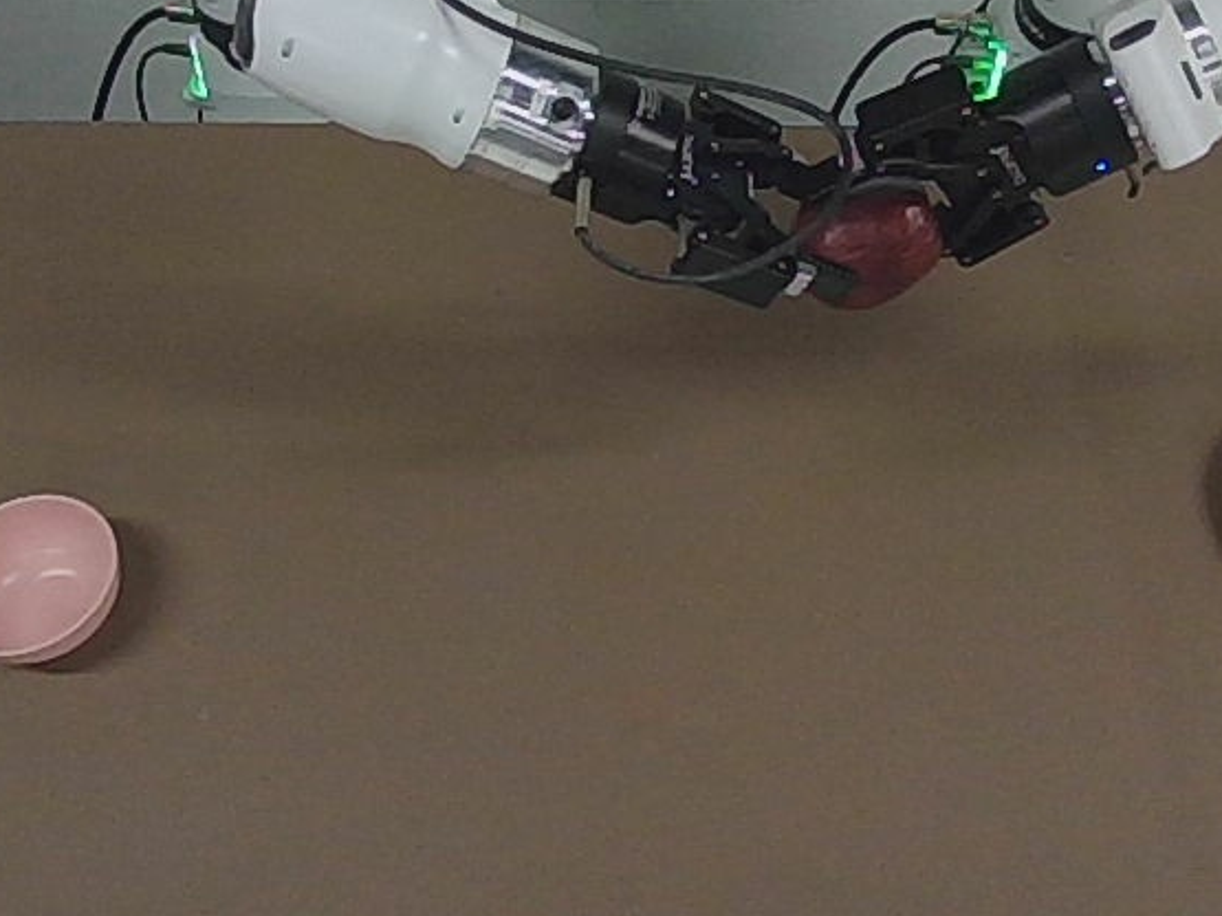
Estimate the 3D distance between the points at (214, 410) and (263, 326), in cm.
8.8
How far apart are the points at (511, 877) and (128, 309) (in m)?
0.565
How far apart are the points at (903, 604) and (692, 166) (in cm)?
39.0
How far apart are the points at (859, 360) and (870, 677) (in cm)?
27.2
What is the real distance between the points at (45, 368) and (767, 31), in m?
1.235
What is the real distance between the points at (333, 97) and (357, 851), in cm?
47.7
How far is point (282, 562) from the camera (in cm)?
97.2
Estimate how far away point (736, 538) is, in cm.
98.9
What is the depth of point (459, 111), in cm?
67.2
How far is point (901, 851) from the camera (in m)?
0.858
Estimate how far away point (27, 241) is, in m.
1.148
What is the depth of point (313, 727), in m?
0.900
